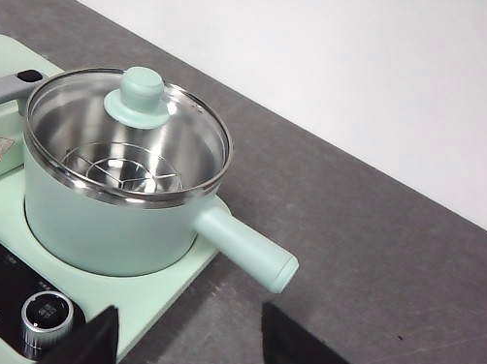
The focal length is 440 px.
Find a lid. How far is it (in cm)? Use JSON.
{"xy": [124, 137], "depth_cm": 37.9}
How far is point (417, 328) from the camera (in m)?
0.469
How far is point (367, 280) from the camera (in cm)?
49.9
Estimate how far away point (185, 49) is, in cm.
75.3
